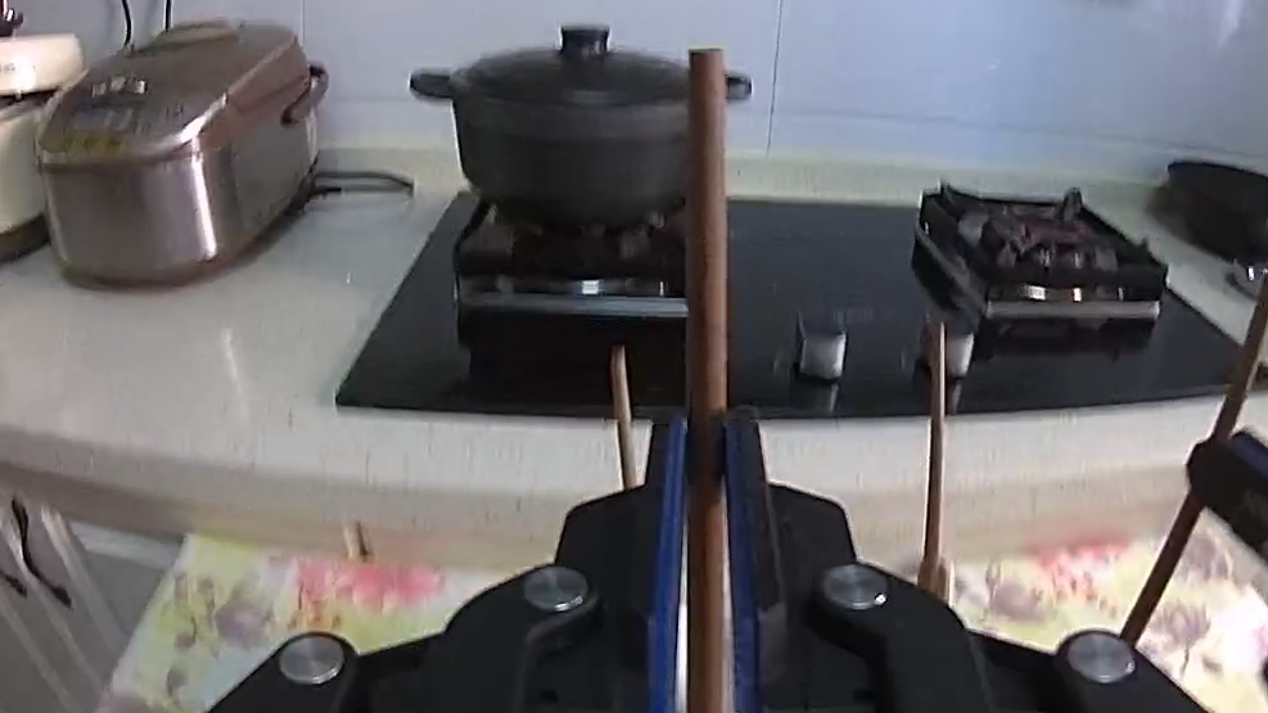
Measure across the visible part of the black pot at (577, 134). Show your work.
Actual size ≈ 14.4 cm
Opposite edges: (549, 50), (549, 222)
Size in the image = 222 − 50 = 172 px
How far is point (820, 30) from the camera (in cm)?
95.5
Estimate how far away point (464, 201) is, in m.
0.874
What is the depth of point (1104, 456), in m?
0.495
